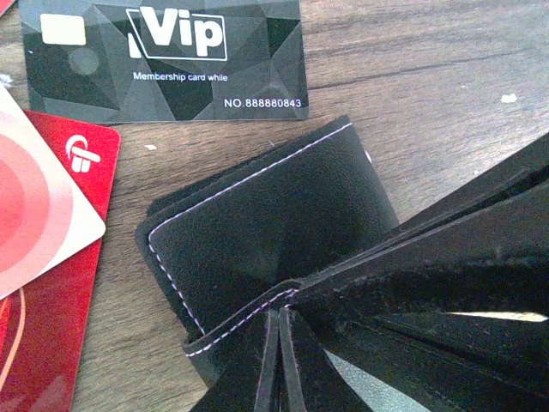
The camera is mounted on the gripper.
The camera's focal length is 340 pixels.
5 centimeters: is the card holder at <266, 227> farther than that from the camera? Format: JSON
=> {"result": true}
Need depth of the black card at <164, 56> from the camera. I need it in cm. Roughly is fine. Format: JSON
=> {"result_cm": 10}
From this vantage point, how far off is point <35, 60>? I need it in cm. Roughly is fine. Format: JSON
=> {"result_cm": 9}
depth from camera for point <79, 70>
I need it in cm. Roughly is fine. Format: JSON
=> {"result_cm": 9}
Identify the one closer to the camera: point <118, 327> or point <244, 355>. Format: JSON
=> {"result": "point <244, 355>"}
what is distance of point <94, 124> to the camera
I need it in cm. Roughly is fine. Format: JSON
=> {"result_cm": 9}
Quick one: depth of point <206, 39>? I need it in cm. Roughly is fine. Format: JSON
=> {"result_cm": 10}
